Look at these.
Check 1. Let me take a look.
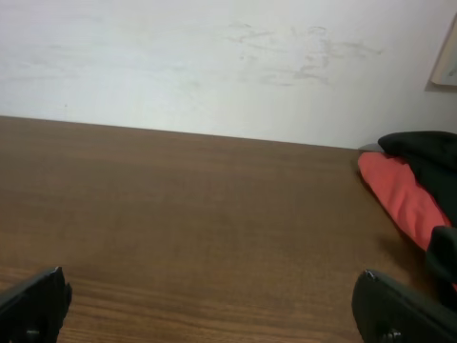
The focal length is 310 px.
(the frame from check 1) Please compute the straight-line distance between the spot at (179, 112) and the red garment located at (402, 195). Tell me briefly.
40.9 cm or so.
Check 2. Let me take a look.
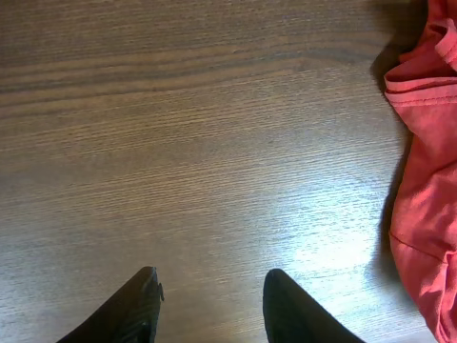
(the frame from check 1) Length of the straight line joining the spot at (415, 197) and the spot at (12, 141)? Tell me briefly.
Straight line: 65.8 cm.
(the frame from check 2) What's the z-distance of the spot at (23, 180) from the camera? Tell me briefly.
The spot at (23, 180) sits about 24.1 cm away.
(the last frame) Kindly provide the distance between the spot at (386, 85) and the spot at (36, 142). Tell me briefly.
I'd say 28.5 cm.
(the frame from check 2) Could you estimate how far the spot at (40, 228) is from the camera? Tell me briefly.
It's roughly 25.3 cm from the lens.
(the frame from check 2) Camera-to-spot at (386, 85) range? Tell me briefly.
Approximately 25.6 cm.
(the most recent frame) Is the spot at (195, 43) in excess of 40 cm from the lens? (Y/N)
N
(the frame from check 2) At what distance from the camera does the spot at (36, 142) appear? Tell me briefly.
I'd estimate 23.5 cm.
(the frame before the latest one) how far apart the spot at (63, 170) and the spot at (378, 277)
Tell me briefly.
About 47.8 cm, straight-line.
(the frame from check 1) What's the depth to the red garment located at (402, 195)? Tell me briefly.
It's about 44.9 cm away.
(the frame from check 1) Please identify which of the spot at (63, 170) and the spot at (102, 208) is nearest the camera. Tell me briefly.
The spot at (102, 208) is closer to the camera.
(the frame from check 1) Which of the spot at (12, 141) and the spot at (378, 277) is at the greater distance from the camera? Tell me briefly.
The spot at (12, 141) sits farther back.
